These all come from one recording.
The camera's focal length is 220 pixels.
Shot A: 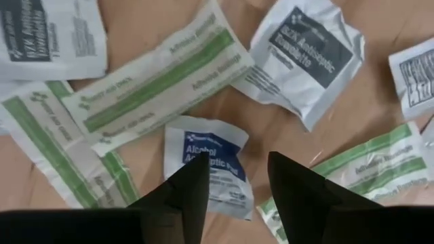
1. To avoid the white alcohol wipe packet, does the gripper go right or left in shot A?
left
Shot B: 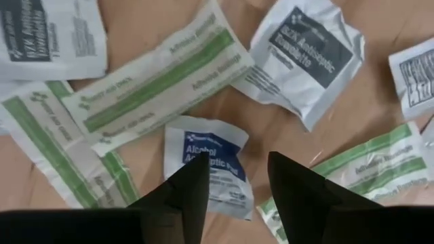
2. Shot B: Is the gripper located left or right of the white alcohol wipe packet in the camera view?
left
